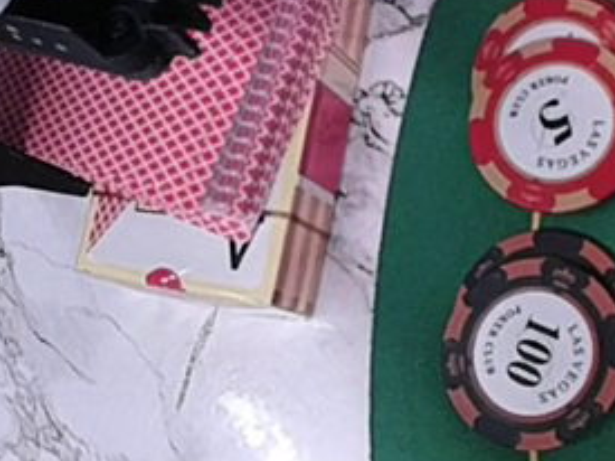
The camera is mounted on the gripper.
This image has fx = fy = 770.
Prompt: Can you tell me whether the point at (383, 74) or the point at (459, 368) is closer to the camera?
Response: The point at (459, 368)

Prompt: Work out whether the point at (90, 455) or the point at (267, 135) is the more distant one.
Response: The point at (90, 455)

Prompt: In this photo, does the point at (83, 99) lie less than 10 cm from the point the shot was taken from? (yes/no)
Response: No

